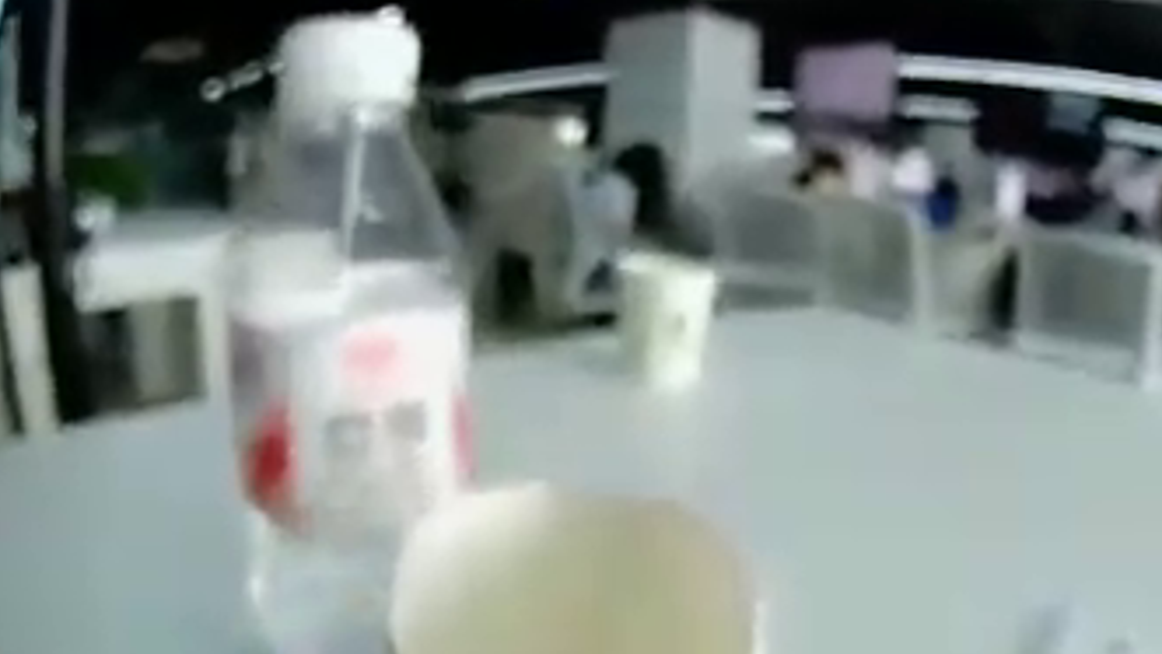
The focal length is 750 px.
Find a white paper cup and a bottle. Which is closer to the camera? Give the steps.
White paper cup: at (572, 631), depth: about 10.2 cm
Bottle: at (348, 299), depth: about 15.0 cm
Compare the depths: 10.2 < 15.0
Closer to the camera: white paper cup
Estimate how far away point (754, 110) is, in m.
5.073
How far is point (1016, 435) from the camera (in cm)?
43.0
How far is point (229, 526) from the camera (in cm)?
29.0
